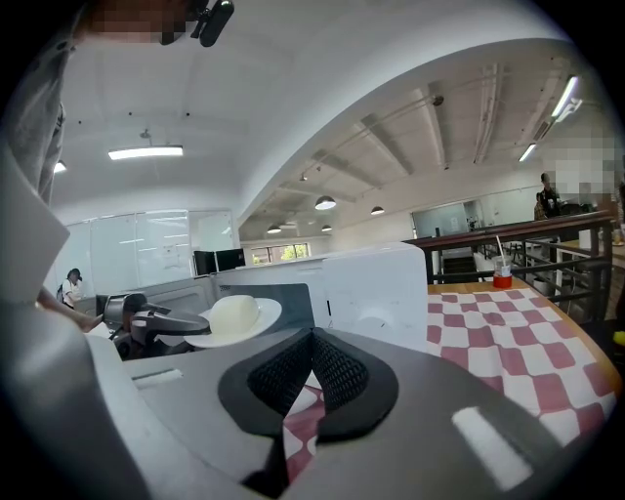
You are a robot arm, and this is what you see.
the control panel near (375, 284) distance from viewpoint: 0.13 m
the point at (372, 346)/the point at (232, 217) farther from lens: The point at (232, 217)
estimated depth of the point at (429, 183): 3.71 m
nearer item, the point at (427, 138) vs the point at (211, 141): The point at (211, 141)
